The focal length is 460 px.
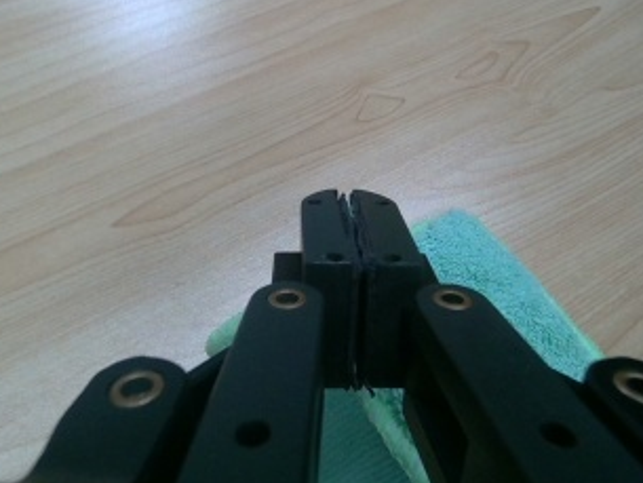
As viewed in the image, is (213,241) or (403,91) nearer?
(213,241)

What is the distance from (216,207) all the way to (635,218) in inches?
8.11

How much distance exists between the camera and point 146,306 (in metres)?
0.178

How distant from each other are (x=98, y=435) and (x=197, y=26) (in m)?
0.241

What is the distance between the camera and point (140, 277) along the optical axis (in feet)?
0.599

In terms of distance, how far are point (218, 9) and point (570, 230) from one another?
22.0cm

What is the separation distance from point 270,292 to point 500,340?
37 millimetres

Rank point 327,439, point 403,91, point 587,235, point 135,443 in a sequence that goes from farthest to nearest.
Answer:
1. point 403,91
2. point 587,235
3. point 327,439
4. point 135,443

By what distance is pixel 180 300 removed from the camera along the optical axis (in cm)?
18.1

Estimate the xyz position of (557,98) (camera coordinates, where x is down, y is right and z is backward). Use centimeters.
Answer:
(-8.1, 13.4, -26.0)

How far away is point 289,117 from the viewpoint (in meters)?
0.228

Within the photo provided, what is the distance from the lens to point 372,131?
0.231m

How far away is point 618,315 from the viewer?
20.5cm

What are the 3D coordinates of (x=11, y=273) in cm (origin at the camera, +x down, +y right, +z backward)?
(1.2, -12.2, -17.6)

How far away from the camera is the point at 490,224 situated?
0.709 ft

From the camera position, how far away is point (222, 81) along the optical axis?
23.2 cm

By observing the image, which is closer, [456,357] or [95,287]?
[456,357]

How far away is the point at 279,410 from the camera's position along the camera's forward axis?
5.5cm

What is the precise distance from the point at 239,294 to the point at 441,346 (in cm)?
12.9

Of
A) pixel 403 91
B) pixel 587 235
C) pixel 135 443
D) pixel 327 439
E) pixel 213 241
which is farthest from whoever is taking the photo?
pixel 403 91

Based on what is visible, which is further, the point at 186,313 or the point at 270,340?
the point at 186,313

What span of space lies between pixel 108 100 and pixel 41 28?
60 mm

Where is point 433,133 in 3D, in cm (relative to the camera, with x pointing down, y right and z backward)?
(-5.5, 5.7, -23.6)
